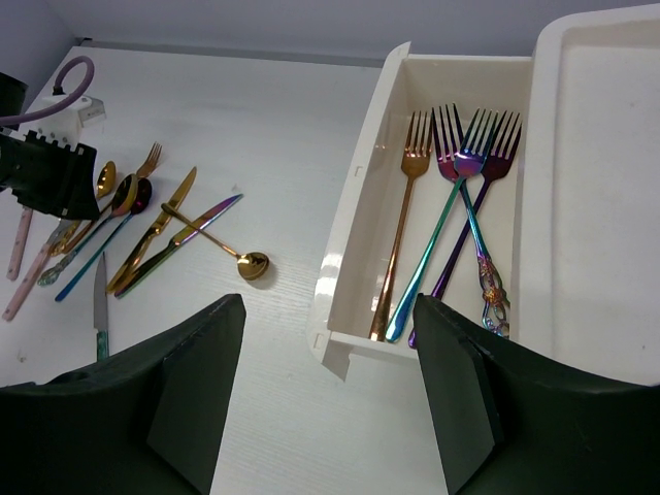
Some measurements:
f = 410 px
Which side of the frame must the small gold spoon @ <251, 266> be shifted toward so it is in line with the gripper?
right
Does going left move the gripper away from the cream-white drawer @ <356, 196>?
Yes
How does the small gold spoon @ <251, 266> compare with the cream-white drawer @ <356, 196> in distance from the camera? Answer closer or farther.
farther
